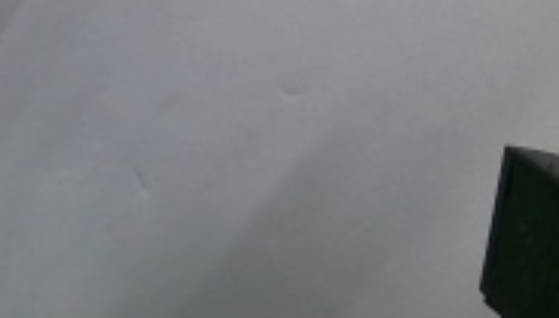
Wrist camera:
(1) What's the depth to the spot at <13, 249>?
Solution: About 13.1 centimetres
(2) distance from the spot at <16, 175> to the spot at <383, 233>?
Solution: About 7.5 centimetres
(3) The spot at <383, 233> is less than 33 centimetres from camera, true?
Solution: Yes
(4) depth of the spot at <303, 148>
Solution: About 13.3 centimetres
(5) how far the spot at <303, 148> from the spot at <252, 224>
Solution: About 1.8 centimetres
